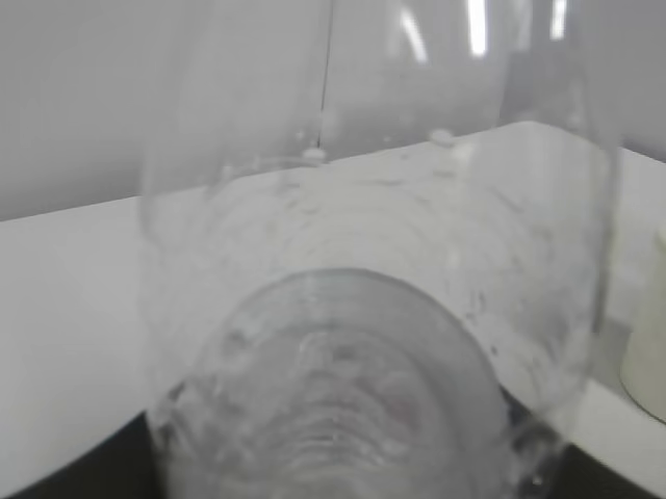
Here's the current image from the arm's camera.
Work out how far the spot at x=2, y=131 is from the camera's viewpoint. Around 13.3 in.
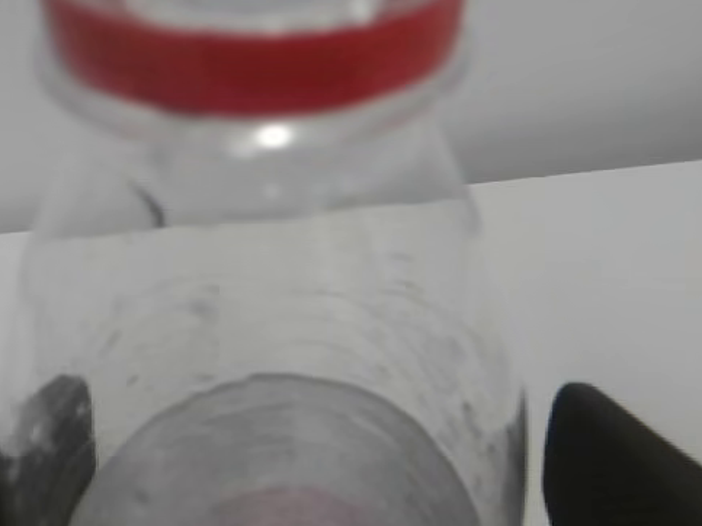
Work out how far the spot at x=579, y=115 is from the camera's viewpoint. Around 16.9 in.
